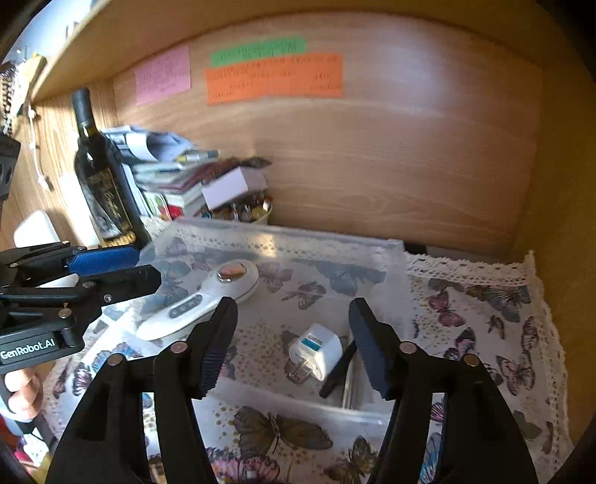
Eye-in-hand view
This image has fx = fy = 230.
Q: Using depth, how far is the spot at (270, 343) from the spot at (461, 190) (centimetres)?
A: 32.2 centimetres
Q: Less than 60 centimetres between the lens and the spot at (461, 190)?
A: Yes
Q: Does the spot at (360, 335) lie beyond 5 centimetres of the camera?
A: Yes
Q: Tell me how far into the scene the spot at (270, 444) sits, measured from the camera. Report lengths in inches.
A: 5.0 inches
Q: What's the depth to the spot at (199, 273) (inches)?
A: 11.2 inches
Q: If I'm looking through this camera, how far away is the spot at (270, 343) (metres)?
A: 0.205 metres
